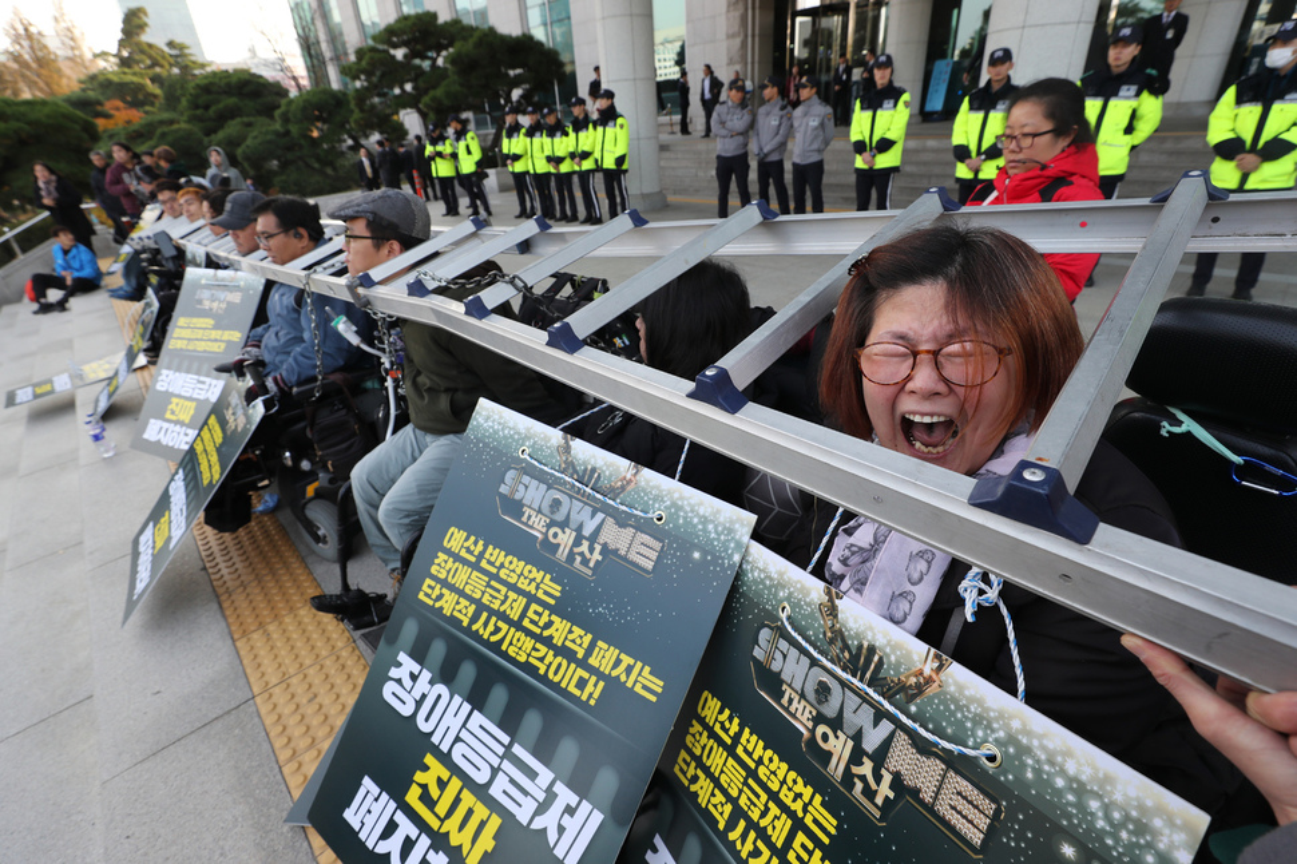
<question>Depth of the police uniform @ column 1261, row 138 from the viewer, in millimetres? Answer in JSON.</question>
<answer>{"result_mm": 3580}</answer>
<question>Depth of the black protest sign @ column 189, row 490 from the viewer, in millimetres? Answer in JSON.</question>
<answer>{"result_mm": 2588}</answer>
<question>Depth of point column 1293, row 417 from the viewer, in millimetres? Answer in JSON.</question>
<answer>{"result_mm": 1379}</answer>
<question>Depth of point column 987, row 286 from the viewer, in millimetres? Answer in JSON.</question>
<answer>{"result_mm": 1204}</answer>
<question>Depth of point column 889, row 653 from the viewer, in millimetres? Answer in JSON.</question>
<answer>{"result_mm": 1063}</answer>
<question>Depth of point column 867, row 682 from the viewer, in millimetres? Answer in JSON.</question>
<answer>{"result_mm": 1078}</answer>
